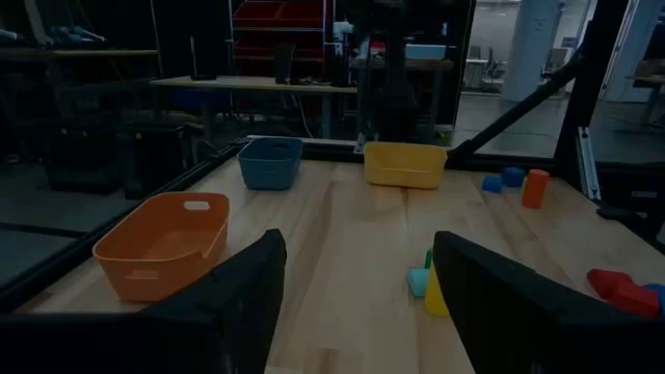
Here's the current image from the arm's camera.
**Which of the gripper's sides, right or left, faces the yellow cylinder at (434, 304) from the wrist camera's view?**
right

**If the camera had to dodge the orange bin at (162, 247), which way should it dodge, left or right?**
right

